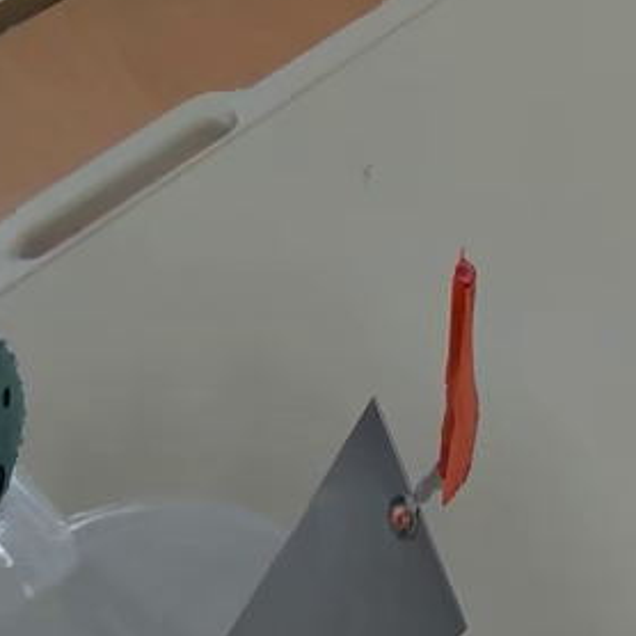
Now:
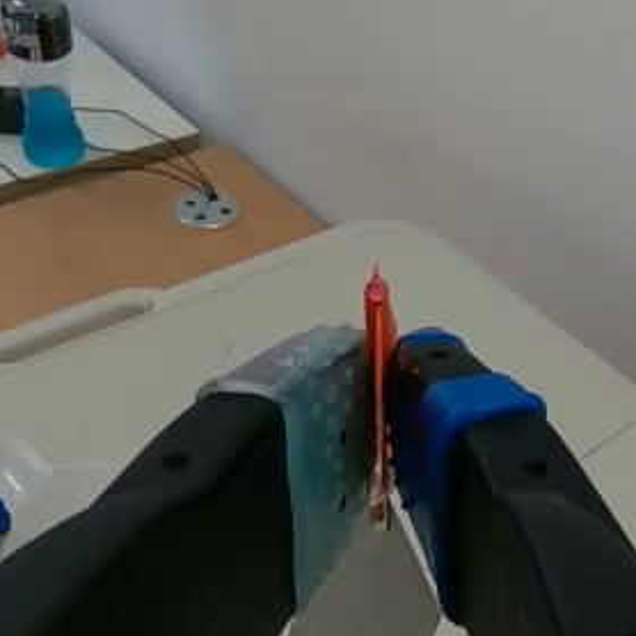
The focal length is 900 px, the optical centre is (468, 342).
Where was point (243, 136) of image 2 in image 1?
out of view
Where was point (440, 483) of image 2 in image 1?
on the gripper
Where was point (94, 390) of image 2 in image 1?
[172, 279]
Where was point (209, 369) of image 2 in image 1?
[342, 211]
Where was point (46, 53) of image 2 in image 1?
out of view
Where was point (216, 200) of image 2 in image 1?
out of view
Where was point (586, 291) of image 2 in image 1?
out of view
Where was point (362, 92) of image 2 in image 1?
out of view
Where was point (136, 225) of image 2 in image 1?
out of view
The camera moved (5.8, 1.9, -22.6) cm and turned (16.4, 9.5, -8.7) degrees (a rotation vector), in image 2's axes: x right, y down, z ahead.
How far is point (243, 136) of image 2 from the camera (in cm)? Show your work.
In image 1: out of view, so can't triangulate
Depth by eye ≈ 111.9 cm
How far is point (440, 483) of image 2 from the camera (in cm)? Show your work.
In image 1: it moves with the camera, so can't triangulate
Depth by eye ≈ 10.4 cm
